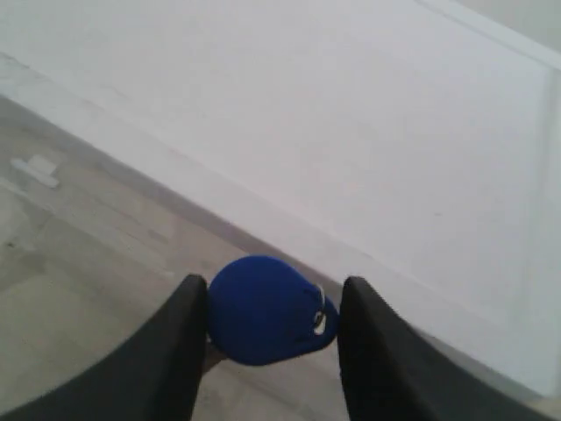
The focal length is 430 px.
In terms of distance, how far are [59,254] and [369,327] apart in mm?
329

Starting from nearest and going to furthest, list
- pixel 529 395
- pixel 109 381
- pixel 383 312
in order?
pixel 109 381 → pixel 383 312 → pixel 529 395

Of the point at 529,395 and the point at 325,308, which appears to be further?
the point at 529,395

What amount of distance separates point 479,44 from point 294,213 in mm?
198

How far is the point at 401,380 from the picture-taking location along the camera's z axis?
0.234 ft

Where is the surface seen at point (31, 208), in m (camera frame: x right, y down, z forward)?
(-0.209, 0.015, 0.367)

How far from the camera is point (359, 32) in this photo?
27.8 centimetres

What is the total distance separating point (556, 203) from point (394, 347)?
0.193m

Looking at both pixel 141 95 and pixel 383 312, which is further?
pixel 141 95

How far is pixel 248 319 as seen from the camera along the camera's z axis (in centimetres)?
11.0

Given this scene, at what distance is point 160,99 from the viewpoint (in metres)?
0.215

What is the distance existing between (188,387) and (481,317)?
14.2cm

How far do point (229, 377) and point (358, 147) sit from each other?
0.218 metres

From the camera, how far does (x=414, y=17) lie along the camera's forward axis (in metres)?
0.299

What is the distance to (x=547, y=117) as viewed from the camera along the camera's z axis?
0.267 m

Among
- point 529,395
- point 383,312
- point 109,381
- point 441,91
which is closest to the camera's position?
point 109,381

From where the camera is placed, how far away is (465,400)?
66 mm

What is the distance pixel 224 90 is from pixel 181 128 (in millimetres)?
33

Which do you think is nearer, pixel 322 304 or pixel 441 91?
pixel 322 304

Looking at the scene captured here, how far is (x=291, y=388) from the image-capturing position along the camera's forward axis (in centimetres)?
34.1

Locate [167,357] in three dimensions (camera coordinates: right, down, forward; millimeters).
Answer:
(-20, 29, 77)

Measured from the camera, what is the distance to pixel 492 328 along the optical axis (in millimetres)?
184

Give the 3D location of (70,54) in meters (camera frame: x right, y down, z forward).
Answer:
(-0.105, -0.068, 0.220)
